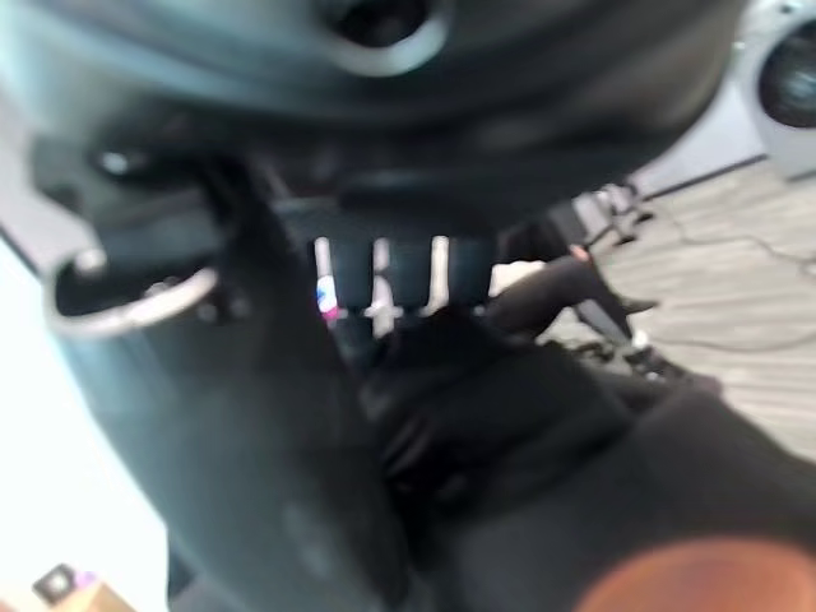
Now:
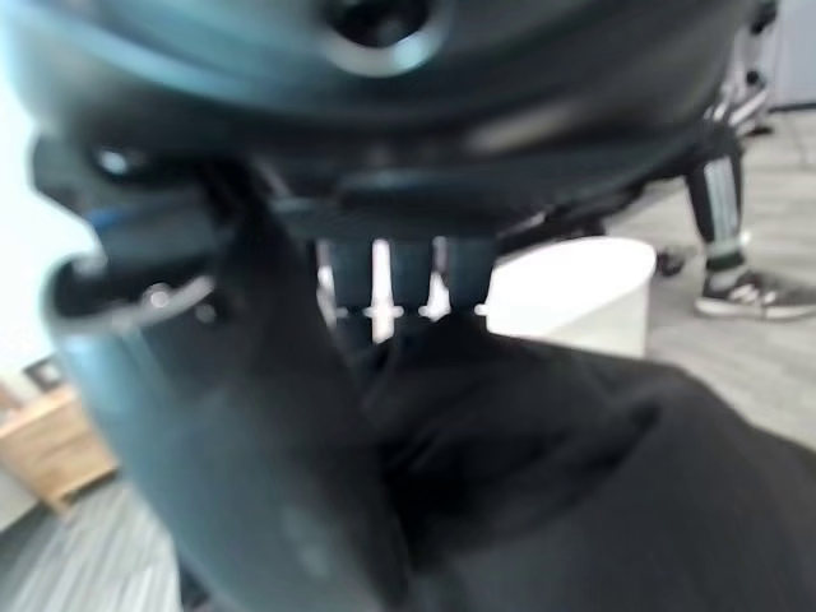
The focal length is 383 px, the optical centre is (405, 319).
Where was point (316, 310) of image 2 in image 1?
on the gripper
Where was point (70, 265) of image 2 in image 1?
on the gripper
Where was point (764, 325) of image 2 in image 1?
hidden
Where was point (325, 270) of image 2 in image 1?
hidden
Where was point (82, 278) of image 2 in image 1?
on the gripper
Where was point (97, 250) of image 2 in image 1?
on the gripper
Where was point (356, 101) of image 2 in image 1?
on the gripper
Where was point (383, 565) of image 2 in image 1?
on the gripper
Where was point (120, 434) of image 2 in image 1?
on the gripper
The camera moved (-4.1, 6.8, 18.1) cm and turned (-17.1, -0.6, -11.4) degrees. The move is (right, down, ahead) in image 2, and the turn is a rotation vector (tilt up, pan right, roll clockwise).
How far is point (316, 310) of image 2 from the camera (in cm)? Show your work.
In image 1: it moves with the camera, so can't triangulate
Depth ≈ 7.2 cm
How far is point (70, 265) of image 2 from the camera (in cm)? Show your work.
In image 1: it moves with the camera, so can't triangulate
Depth ≈ 5.8 cm
